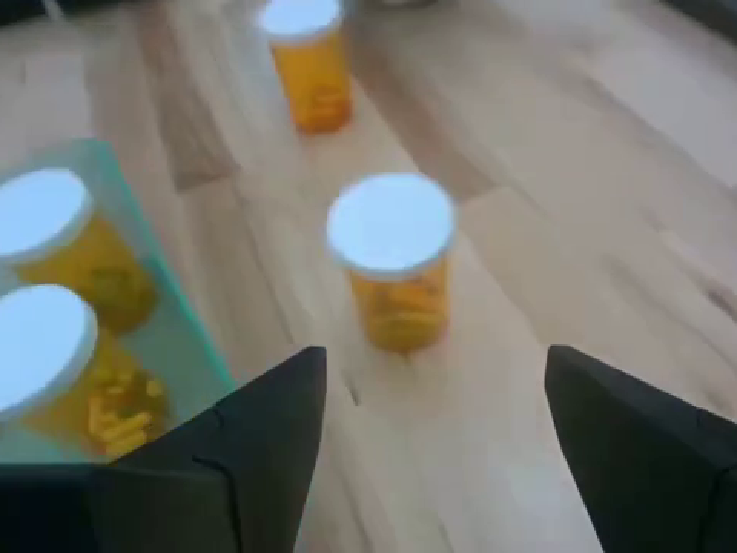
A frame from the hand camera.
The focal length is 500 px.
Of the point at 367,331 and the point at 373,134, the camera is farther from the point at 373,134.
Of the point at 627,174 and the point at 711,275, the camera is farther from the point at 627,174.
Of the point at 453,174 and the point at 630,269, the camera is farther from the point at 453,174.
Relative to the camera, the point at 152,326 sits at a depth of 24 cm.
